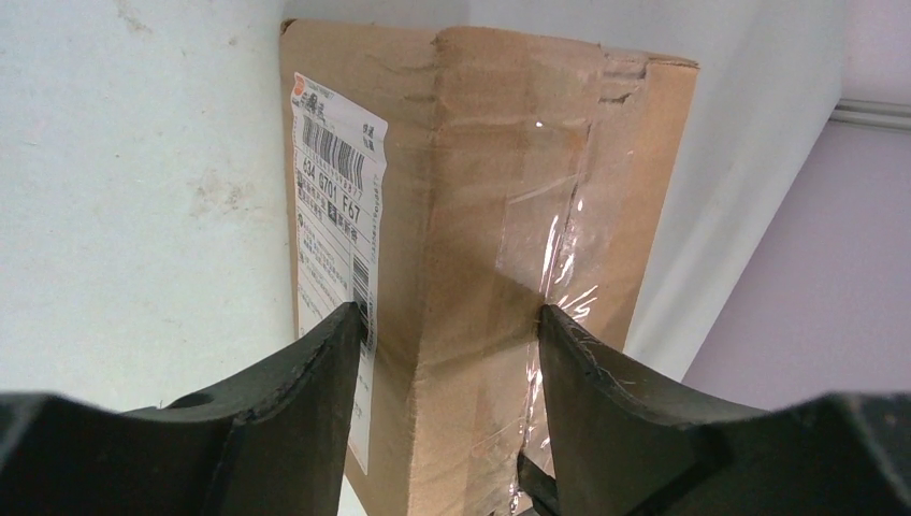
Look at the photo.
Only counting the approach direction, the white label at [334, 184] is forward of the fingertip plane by 25 mm.
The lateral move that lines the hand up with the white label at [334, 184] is 35 mm to the left.
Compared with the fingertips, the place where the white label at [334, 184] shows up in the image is higher.
